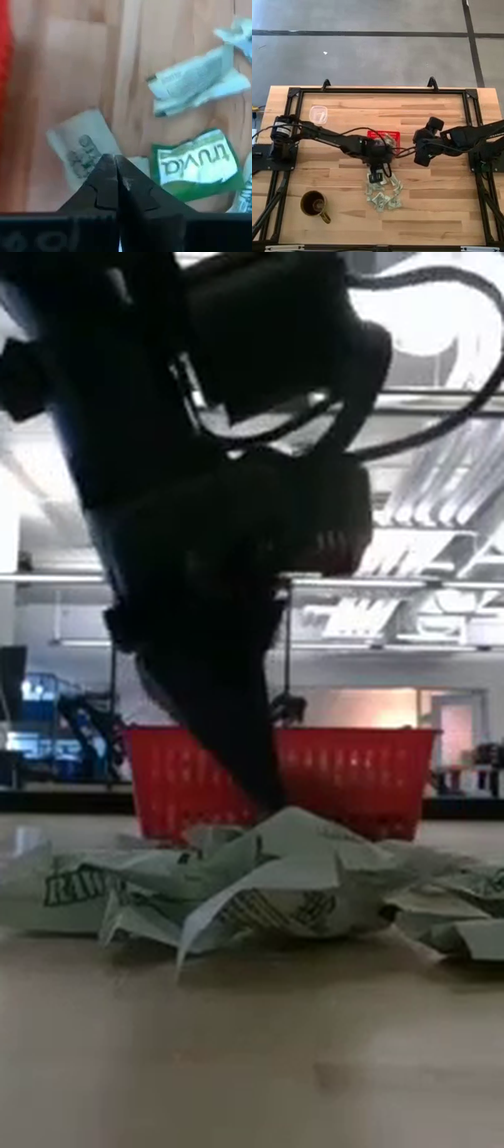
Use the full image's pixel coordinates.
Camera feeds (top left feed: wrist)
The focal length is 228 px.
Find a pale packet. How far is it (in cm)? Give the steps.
Location: (79, 146)
Edges: (62, 161), (112, 134)
Apparent size = √((112 - 62)² + (161 - 134)²) = 57 px
Real size ≈ 3.3 cm
Distance = focal length × real size / apparent size = 228 × 3.3 / 57 = 13.2 cm
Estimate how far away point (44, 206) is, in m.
0.13
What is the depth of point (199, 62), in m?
0.14
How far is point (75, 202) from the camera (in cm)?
6.3
